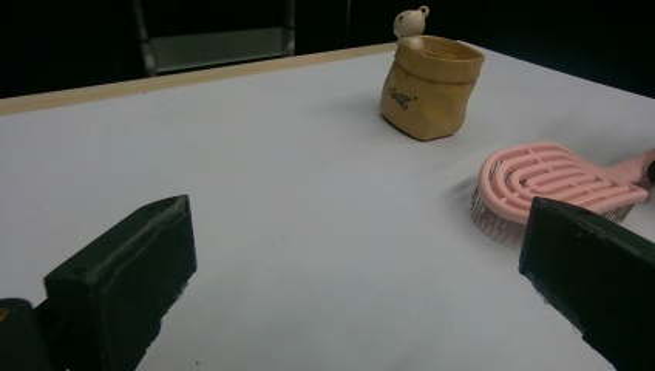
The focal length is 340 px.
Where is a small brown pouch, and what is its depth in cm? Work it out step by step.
Pixel: (428, 88)
Opposite edges: (393, 63), (472, 90)
Size in pixels = sqrt((472 - 393)^2 + (90 - 63)^2) = 83 px
Physical size ≈ 7.5 cm
Distance from the camera = focal length * physical size / size in pixels = 340 * 7.5 / 83 = 30.7 cm
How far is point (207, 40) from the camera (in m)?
1.59
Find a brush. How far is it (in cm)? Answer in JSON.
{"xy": [549, 178], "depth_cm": 23.1}
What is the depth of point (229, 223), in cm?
21.4
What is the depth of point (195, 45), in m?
1.56
